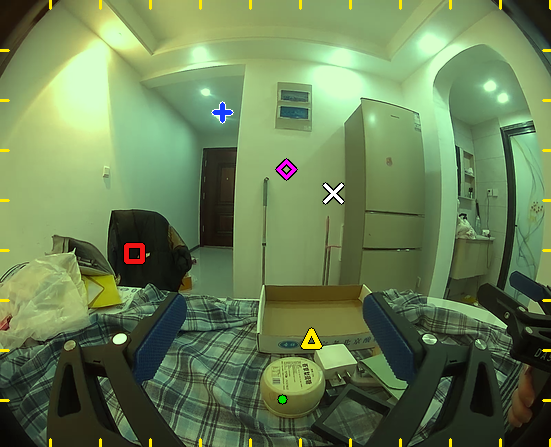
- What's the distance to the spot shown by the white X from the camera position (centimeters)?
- roughly 176 centimetres
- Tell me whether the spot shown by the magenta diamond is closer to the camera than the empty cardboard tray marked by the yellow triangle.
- no
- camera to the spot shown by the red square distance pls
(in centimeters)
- roughly 124 centimetres
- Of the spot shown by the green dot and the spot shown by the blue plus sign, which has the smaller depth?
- the spot shown by the green dot
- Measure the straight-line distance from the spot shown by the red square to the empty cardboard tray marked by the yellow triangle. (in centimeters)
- roughly 141 centimetres
